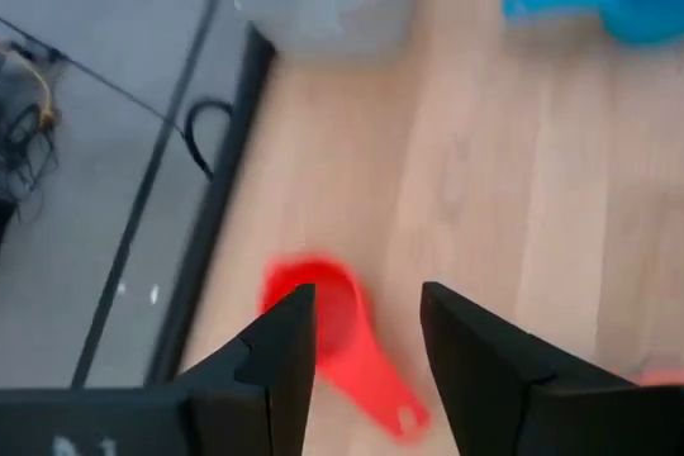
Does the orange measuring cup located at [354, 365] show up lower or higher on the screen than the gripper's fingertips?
lower
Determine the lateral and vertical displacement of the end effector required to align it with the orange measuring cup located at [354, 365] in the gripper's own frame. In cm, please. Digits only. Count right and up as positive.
(-0.1, -11.7)
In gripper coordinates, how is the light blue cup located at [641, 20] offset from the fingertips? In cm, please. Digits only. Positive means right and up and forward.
(+18.9, +9.5, +20.4)
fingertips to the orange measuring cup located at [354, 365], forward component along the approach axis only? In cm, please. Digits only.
12.4
